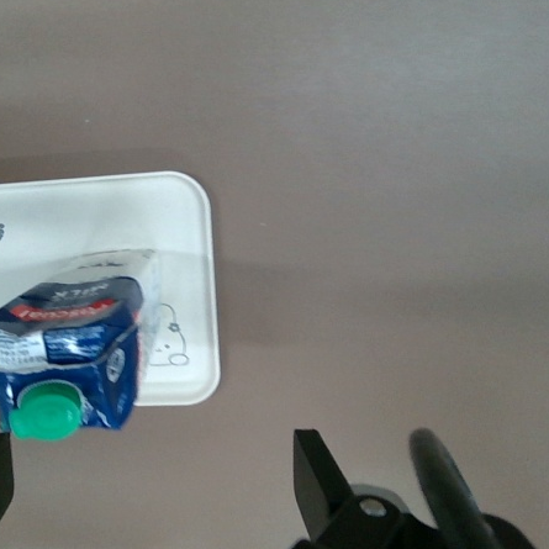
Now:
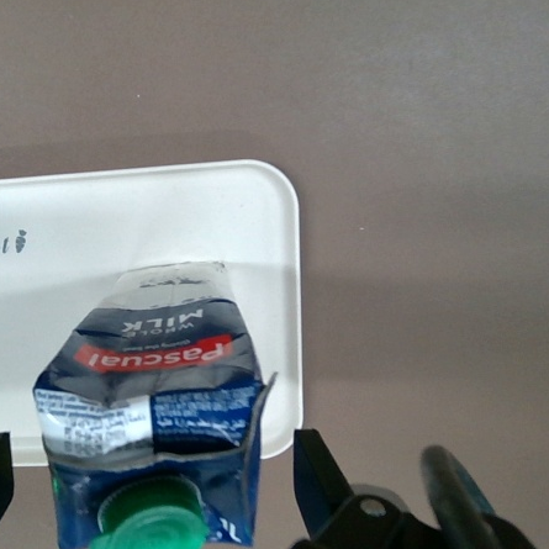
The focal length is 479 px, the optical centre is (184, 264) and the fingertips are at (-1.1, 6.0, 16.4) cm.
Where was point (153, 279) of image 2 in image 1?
[90, 262]
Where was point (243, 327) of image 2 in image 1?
[125, 295]
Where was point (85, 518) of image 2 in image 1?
[11, 405]
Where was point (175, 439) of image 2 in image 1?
[60, 357]
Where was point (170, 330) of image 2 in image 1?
[83, 296]
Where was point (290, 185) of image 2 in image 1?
[203, 191]
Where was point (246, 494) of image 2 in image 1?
[108, 395]
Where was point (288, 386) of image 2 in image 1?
[208, 349]
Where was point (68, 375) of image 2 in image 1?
[2, 320]
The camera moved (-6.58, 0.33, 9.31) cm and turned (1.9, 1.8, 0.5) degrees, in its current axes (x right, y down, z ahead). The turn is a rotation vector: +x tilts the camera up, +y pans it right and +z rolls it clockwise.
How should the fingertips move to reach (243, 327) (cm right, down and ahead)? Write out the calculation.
Same point in image 1: (125, 295)
Lens distortion: small
Without the rotation = (125, 295) rotated by (-1.9, -1.8, -0.5) degrees = (110, 312)
Disparity in x = 110 − 243 = -133 px
Pixels from centre = 110 − 184 = -74 px
Depth = (focal length × move right − pixels from centre × move ahead) / disparity = (479 × (-6.58) − (-74) × 9.31) / (-133) = (-3151.82 − (-688.94)) / (-133) = -2462.88 / (-133) = 18.5 cm
Right of the camera = (x − centre x) × depth / focal length = (243 − 184) × 18.5 / 479 = 2.3 cm
Down from the camera = (y − centre y) × depth / focal length = (327 − 264) × 18.5 / 479 = 2.4 cm
From the fingertips = (right, down, depth) − fingertips = (2.3, 2.4, 18.5) − (-1.1, 6.0, 16.4) = (3.4, -3.6, 2.1) cm
Would closing now pinch that exact spot? no
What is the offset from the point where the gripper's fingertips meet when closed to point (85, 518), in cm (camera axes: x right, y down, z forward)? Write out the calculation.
Same point in image 1: (11, 405)
Lens distortion: small
Without the rotation = (11, 405) rotated by (-1.9, -1.8, -0.5) degrees = (-7, 426)
Disparity in x = -7 − 85 = -92 px
Pixels from centre = -7 − 184 = -191 px
Depth = (focal length × move right − pixels from centre × move ahead) / disparity = (479 × (-6.58) − (-191) × 9.31) / (-92) = (-3151.82 − (-1778.21)) / (-92) = -1373.61 / (-92) = 14.9 cm
Right of the camera = (x − centre x) × depth / focal length = (85 − 184) × 14.9 / 479 = -3.1 cm
Down from the camera = (y − centre y) × depth / focal length = (518 − 264) × 14.9 / 479 = 7.9 cm
From the fingertips = (right, down, depth) − fingertips = (-3.1, 7.9, 14.9) − (-1.1, 6.0, 16.4) = (-2.0, 1.9, -1.5) cm
Would closing now pinch that exact spot? no
